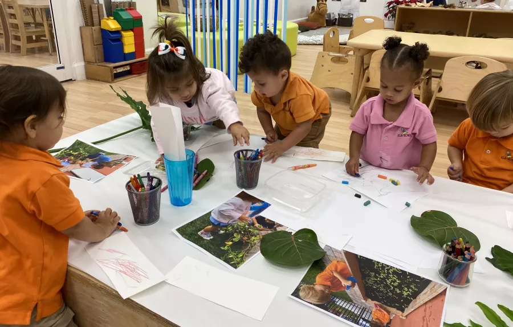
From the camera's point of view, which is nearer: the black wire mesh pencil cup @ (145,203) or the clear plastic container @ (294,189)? The black wire mesh pencil cup is in front.
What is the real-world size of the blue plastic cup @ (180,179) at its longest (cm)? It measures roughly 12.6 cm.
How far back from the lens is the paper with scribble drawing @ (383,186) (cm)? Somewhere near 122.6 cm.
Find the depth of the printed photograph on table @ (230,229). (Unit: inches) Looks like 41.3 in.
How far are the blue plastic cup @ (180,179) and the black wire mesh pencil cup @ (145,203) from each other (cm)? I'd say 9.8 cm.
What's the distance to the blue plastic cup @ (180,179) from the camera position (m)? 1.096 m, roughly.
